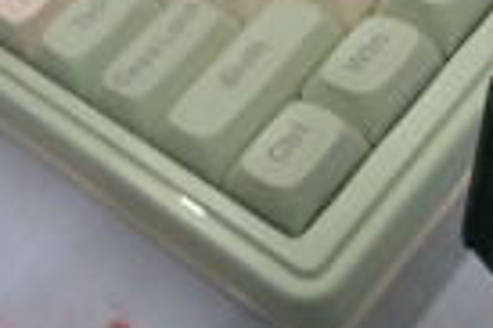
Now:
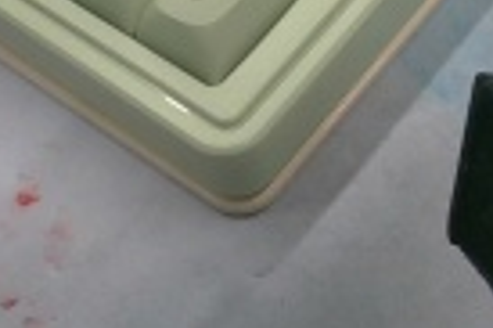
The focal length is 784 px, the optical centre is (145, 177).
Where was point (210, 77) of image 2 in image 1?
[292, 230]
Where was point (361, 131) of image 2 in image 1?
[429, 271]
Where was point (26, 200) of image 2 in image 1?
out of view
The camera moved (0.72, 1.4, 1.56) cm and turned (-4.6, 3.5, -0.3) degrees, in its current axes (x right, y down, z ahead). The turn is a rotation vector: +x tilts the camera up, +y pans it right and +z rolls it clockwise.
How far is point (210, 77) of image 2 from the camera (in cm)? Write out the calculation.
Match in image 1: (292, 230)
Lens distortion: small
Without the rotation = (292, 230) rotated by (4.6, -3.5, 0.3) degrees = (243, 167)
Disparity in y = 167 - 77 = 90 px
Pixels from centre = 167 - 177 = -10 px
Depth = (focal length * move down - pixels from centre * move ahead) / disparity = (784 * 1.4 - (-10) * 1.56) / 90 = (1097.6 - (-15.6)) / 90 = 1113.2 / 90 = 12.4 cm
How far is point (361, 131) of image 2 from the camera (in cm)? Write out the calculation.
Match in image 1: (429, 271)
Lens distortion: small
Without the rotation = (429, 271) rotated by (4.6, -3.5, 0.3) degrees = (374, 208)
Disparity in y = 208 - 131 = 77 px
Pixels from centre = 208 - 177 = 31 px
Depth = (focal length * move down - pixels from centre * move ahead) / disparity = (784 * 1.4 - 31 * 1.56) / 77 = (1097.6 - 48.36) / 77 = 1049.24 / 77 = 13.6 cm
